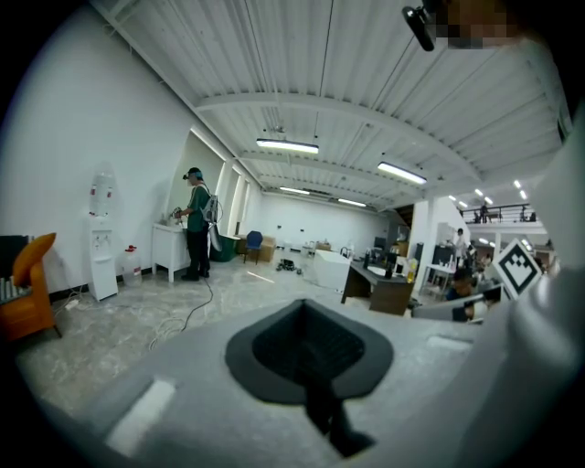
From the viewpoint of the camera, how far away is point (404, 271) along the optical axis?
3148 mm

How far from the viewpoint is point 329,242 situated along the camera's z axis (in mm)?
4460

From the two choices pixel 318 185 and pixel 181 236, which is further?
pixel 318 185

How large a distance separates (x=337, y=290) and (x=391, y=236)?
3.272m

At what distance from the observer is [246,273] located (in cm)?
255.2

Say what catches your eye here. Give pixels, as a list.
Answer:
- dark strap (331, 423)

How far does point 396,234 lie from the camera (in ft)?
14.249

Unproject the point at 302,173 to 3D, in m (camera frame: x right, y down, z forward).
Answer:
(0.138, -1.863, 4.104)

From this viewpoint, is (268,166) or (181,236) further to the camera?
(268,166)

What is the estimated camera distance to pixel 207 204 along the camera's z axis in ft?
5.749

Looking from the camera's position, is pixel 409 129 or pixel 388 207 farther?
pixel 388 207

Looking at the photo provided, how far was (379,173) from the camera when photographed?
10.201 ft

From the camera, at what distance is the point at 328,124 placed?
192.3cm

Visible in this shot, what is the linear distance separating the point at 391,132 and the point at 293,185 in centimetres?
321.1

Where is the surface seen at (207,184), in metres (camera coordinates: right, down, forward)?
(-2.063, -1.120, 2.753)

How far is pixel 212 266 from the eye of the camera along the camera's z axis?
96.92 inches

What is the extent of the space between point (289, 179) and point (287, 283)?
3.339 m

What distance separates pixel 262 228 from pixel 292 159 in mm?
2399
